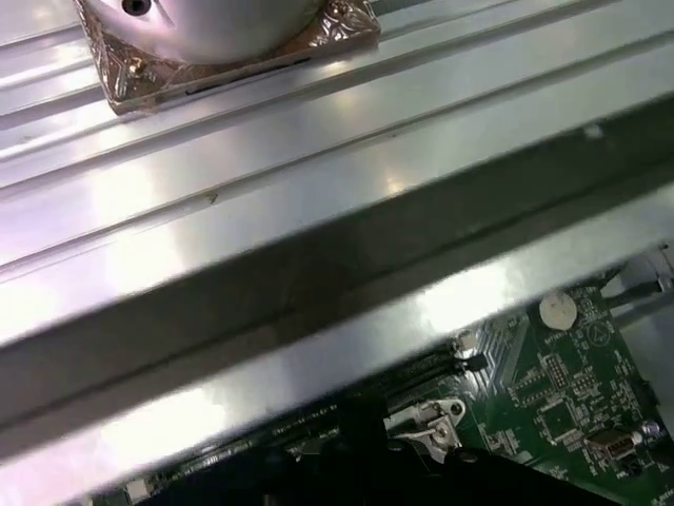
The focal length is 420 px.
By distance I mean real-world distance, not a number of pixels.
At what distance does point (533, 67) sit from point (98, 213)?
0.869ft

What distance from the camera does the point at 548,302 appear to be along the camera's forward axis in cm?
20.6

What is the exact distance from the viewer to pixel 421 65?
25.0 cm

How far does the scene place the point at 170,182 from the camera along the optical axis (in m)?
0.225

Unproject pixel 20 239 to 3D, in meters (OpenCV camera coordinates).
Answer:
(-0.159, -0.009, 0.207)

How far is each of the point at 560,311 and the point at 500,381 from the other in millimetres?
46

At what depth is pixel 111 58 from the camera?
0.227m

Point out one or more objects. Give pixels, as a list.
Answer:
- case wall [316, 273]

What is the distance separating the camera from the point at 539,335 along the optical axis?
0.208m

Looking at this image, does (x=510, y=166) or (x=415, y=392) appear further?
(x=510, y=166)

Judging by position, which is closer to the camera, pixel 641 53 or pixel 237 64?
pixel 237 64

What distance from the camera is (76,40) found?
235 millimetres

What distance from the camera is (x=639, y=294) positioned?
23.5 centimetres

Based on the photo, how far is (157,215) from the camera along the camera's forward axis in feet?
0.721

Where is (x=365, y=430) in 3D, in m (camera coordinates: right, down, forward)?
(0.009, 0.054, 0.130)

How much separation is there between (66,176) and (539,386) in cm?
26.6

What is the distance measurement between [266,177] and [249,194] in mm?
14

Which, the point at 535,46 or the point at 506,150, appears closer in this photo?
the point at 506,150
